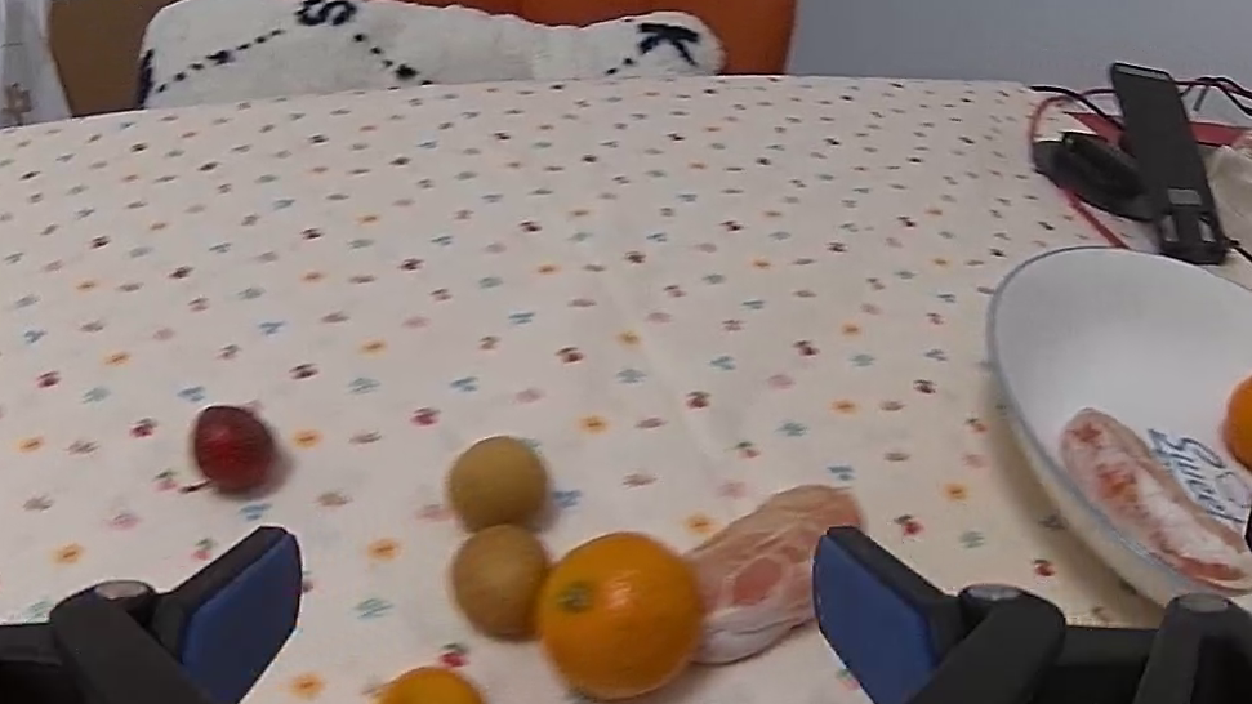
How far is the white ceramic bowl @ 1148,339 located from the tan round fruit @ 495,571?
28.4 cm
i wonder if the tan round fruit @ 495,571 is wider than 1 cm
yes
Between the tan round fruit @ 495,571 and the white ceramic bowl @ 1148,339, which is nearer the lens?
the tan round fruit
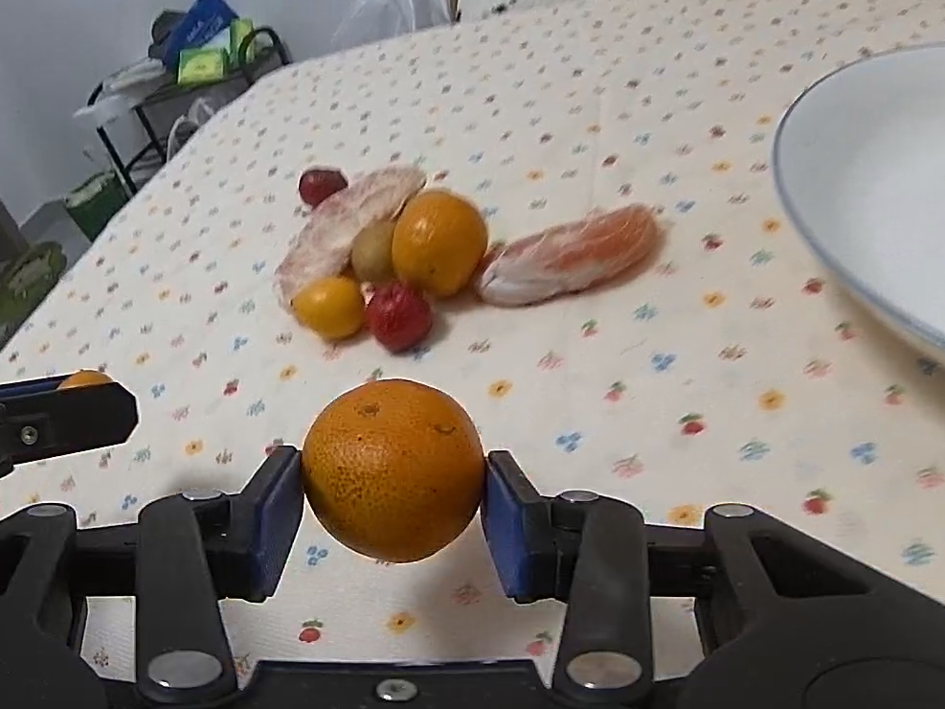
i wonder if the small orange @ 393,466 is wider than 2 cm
yes
